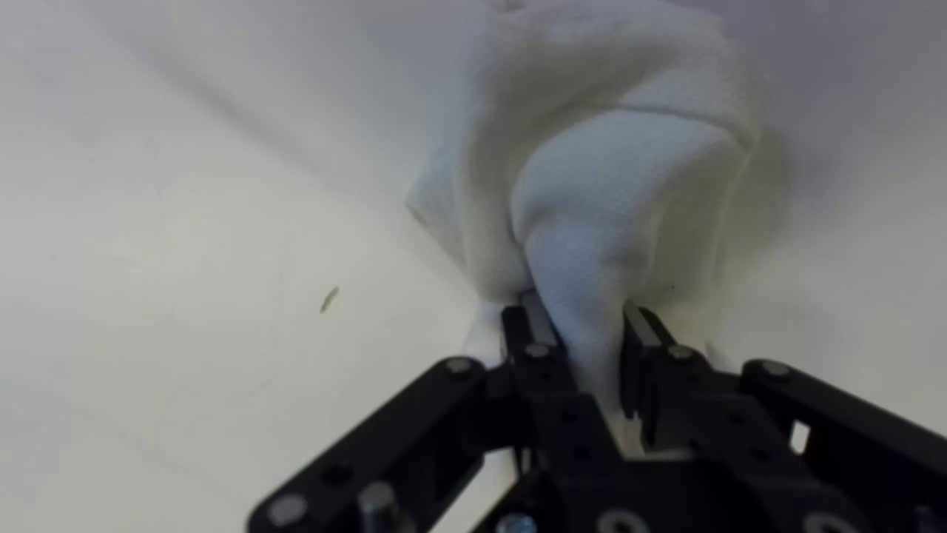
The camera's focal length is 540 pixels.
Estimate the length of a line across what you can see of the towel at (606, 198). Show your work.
Actual span ~ 8.9 cm
Edge pixels: (432, 151), (719, 229)
Span in pixels = sqrt((719 - 432)**2 + (229 - 151)**2) = 297 px
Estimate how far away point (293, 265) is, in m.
0.19
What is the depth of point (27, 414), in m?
0.23
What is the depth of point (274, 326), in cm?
20.4
